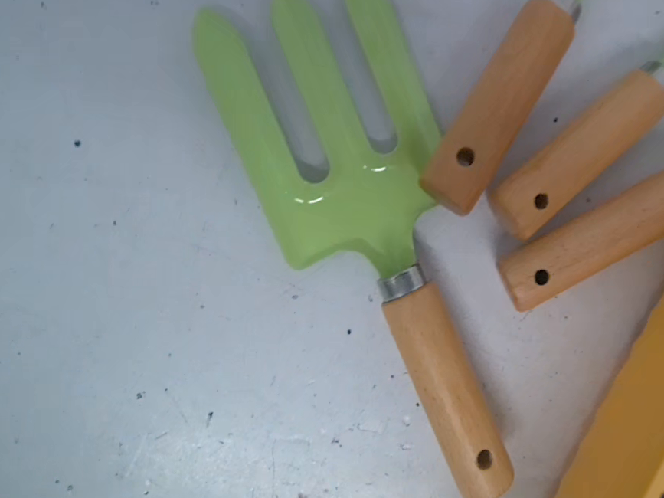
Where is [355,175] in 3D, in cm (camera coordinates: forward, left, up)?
(19.2, -1.0, 2.5)

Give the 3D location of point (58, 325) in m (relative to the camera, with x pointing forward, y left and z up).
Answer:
(0.206, 0.088, -0.024)

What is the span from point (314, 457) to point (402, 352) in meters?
0.055

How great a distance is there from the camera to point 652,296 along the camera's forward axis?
0.203 m

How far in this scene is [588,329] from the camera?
205 millimetres

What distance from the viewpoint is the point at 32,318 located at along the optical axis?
0.675 ft

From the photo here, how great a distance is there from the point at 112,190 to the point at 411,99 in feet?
0.351

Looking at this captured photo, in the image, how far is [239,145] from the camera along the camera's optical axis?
7.62 inches

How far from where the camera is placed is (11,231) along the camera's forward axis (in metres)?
0.202

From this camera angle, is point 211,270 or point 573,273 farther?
point 211,270

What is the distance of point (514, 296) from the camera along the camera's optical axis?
184 mm

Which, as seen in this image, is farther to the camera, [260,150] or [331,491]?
[331,491]

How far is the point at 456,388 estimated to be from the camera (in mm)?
184

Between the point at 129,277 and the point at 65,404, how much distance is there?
4.6cm

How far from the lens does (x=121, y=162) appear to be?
0.653 ft

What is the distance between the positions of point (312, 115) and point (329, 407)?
10.5 cm

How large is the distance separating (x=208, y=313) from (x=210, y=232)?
0.028 metres

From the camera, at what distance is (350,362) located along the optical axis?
207mm

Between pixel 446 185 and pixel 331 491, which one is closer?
pixel 446 185

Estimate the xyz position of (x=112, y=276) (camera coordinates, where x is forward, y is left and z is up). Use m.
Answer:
(0.204, 0.071, -0.008)

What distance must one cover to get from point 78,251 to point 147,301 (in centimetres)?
2.6
